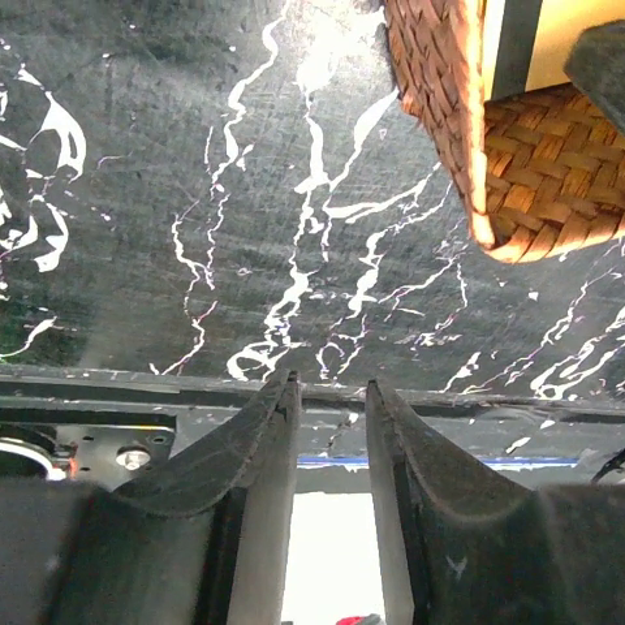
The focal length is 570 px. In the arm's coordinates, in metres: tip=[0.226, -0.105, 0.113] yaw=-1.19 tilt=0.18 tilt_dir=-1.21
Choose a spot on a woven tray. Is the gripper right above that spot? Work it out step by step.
Woven tray: at (557, 188)
Where the gripper would land: (284, 164)
Error right in the image: about 0.073 m
Error up in the image: about 0.027 m (measured in the arm's xy plane; from this camera angle, the point appears below the landing spot)
Image right, in the arm's axes = (cos(yaw), sin(yaw)) = (cos(-1.19), sin(-1.19)) = (0.372, -0.928)
Image up, in the arm's axes = (-sin(yaw), cos(yaw)) = (0.928, 0.372)
Move = error right * image right + error up * image up = 0.073 * (0.372, -0.928) + 0.027 * (0.928, 0.372) = (0.052, -0.058) m
New position = tip + move = (0.226, -0.105) + (0.052, -0.058) = (0.278, -0.163) m
Distance to move = sqrt(0.052^2 + (-0.058)^2) = 0.078 m
Lined up (within 0.02 m)? 0.078 >= 0.02, so no
